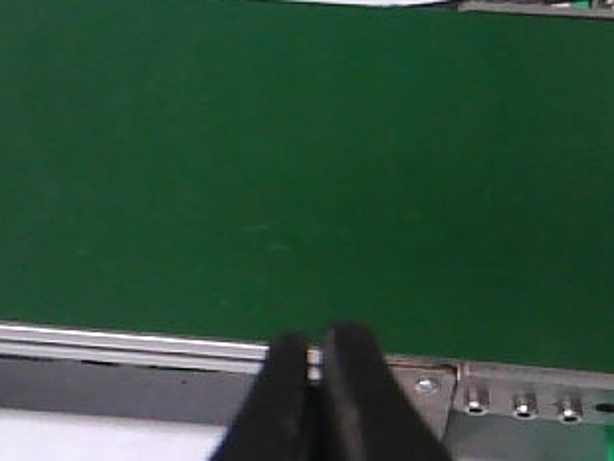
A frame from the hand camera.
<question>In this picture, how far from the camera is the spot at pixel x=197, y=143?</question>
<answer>Estimated at 348 mm.</answer>
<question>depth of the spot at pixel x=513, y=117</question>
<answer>About 353 mm from the camera.</answer>
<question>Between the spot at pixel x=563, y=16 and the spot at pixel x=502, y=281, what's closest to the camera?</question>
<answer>Looks like the spot at pixel x=502, y=281.</answer>
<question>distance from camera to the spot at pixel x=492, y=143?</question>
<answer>Its depth is about 347 mm.</answer>
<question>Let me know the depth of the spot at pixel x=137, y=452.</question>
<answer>Estimated at 360 mm.</answer>
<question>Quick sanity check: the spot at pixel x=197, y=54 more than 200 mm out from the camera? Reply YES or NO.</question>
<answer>YES.</answer>
